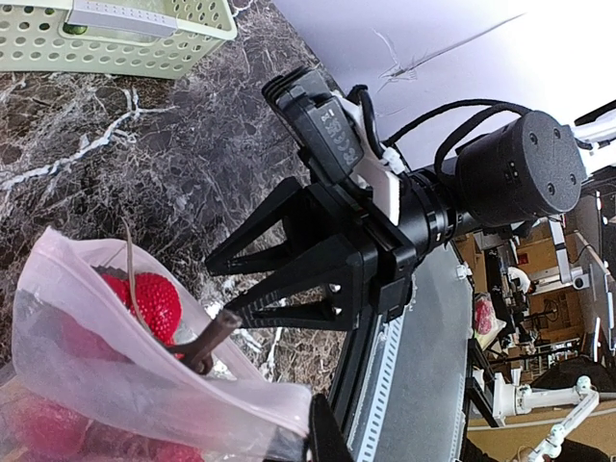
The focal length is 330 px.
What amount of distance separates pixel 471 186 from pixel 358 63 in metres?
0.521

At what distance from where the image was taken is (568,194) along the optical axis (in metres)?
0.137

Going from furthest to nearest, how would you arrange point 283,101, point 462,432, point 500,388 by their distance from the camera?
point 500,388, point 462,432, point 283,101

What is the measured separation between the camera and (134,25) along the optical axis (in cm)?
17.2

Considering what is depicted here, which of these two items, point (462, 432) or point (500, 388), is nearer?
point (462, 432)

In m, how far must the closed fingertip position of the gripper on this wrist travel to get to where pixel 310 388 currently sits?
0.245

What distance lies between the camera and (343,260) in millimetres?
157

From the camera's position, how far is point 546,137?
0.452 ft

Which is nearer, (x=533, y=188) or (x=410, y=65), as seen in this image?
(x=533, y=188)

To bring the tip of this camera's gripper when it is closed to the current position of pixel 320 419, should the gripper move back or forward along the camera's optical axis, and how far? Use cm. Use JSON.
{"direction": "back", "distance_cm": 1.8}

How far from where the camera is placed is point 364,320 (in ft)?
1.368

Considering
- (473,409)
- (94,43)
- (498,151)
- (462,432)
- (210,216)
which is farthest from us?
(473,409)

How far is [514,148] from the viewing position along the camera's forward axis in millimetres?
137

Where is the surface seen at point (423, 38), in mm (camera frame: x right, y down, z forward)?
(231, -362, 518)

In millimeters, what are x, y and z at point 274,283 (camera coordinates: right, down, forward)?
(-13, 26, 167)

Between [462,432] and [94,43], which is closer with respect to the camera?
[94,43]

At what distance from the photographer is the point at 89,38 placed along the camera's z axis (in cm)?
17.3

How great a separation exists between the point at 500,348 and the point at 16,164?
478.0 cm

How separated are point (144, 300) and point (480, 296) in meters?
1.488

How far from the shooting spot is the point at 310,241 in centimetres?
22.0

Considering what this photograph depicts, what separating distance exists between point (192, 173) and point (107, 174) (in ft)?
0.261

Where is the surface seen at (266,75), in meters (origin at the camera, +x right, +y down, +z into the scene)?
(-0.045, -0.208, 0.404)

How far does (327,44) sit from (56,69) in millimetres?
521

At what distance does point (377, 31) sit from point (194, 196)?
494 millimetres

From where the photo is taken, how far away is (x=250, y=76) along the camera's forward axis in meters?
0.379

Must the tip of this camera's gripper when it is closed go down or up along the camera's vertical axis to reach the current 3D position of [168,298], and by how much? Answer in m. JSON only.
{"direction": "up", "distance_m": 0.021}

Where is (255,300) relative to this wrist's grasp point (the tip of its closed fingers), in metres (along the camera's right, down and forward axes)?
(-0.025, -0.019, 0.074)
